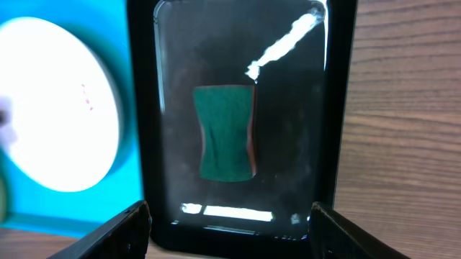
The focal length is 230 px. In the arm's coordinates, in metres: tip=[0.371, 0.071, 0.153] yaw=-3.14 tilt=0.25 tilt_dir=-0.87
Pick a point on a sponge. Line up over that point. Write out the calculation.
Sponge: pixel (225, 133)
Where the gripper would land: (253, 127)
Offset right in the picture ~ -0.030 m
Offset up in the picture ~ -0.008 m
Picture right, in the arm's axes = (cos(yaw), sin(yaw)) = (cos(-3.14), sin(-3.14)) = (-1.000, -0.002)
Picture up, in the arm's axes = (-sin(yaw), cos(yaw)) = (0.002, -1.000)
Move = offset right * picture right + offset up * picture up = -0.030 * (-1.000, -0.002) + (-0.008) * (0.002, -1.000) = (0.030, 0.008) m
Target = tip + move = (0.371, 0.071) + (0.030, 0.008) = (0.401, 0.079) m
Length of the move = sqrt(0.030**2 + 0.008**2) = 0.031 m
Lined up to begin with (within 0.02 m)? 0.031 >= 0.02, so no
